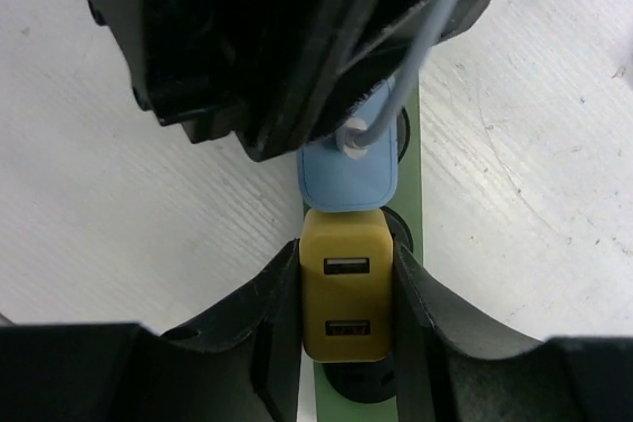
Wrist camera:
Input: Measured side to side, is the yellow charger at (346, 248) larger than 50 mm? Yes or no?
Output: No.
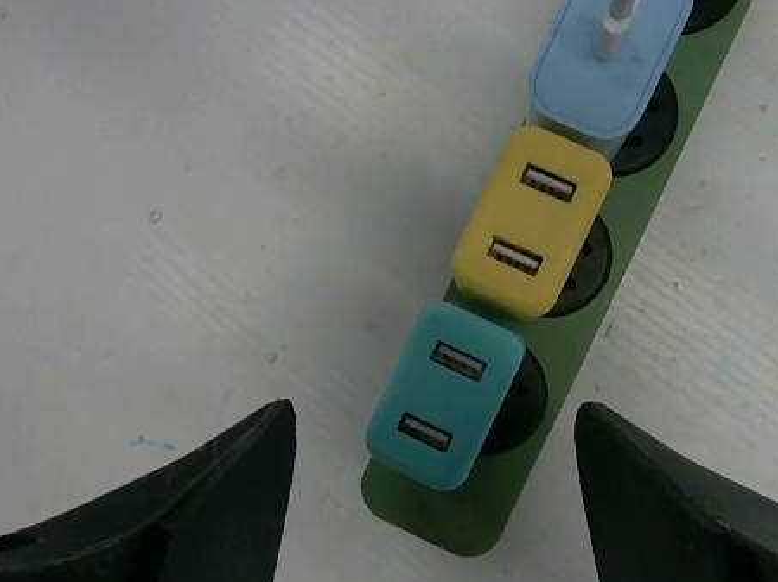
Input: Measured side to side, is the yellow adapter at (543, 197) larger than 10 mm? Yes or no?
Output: Yes.
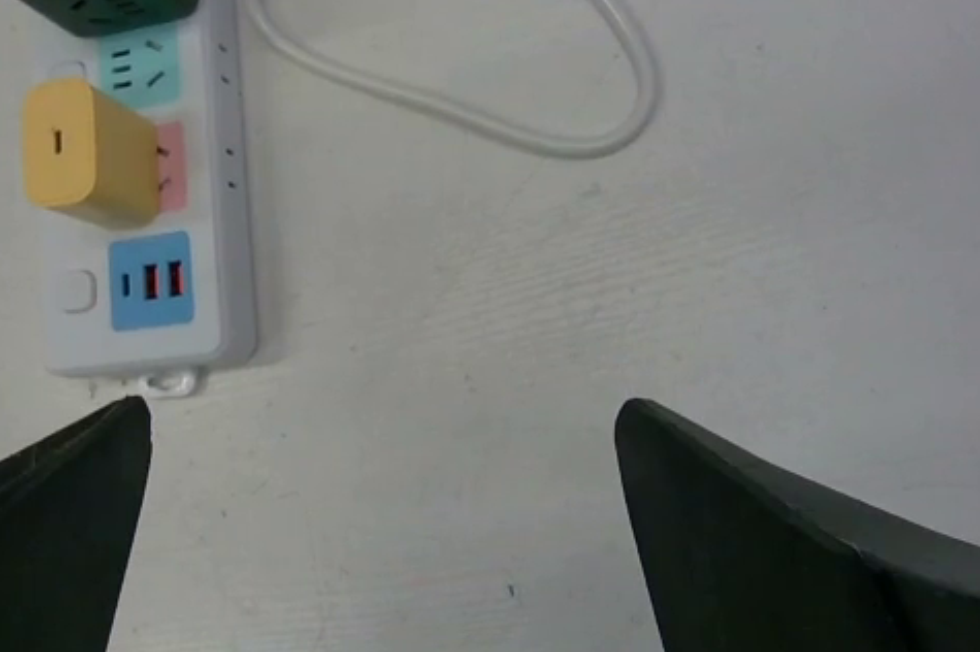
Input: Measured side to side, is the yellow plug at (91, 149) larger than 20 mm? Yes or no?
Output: Yes.
